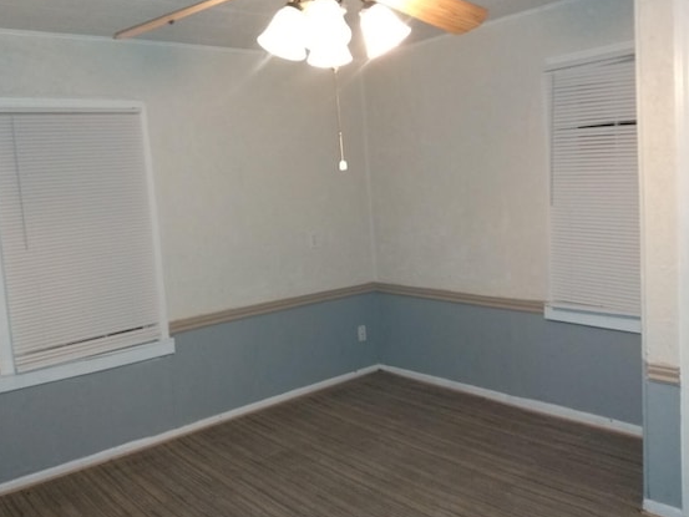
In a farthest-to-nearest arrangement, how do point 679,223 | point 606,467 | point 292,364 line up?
1. point 292,364
2. point 606,467
3. point 679,223

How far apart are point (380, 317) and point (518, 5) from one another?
2438mm

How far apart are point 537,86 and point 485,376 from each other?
6.16ft

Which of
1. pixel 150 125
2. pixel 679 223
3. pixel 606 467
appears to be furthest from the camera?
pixel 150 125

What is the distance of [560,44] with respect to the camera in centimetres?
360

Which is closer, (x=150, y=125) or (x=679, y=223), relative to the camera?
(x=679, y=223)

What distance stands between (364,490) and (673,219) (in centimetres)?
187

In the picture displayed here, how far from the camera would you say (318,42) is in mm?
1916

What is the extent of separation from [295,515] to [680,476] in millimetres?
1660

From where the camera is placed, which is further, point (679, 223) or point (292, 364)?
point (292, 364)

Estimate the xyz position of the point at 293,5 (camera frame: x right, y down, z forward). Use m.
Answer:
(-0.16, -0.77, 1.94)

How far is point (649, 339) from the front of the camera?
266cm

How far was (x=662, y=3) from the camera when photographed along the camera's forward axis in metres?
2.48

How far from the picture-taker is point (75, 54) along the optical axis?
3.51 meters

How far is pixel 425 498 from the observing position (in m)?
3.05

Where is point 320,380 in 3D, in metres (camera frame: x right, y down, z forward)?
(-0.17, 0.89, 4.70)

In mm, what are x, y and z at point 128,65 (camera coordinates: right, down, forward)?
(-1256, -1125, 3710)

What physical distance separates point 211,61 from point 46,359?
2042 mm

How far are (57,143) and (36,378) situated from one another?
128cm

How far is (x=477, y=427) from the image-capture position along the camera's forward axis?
3.82 meters

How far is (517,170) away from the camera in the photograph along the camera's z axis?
3.91 m

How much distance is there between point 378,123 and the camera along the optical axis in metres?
4.76
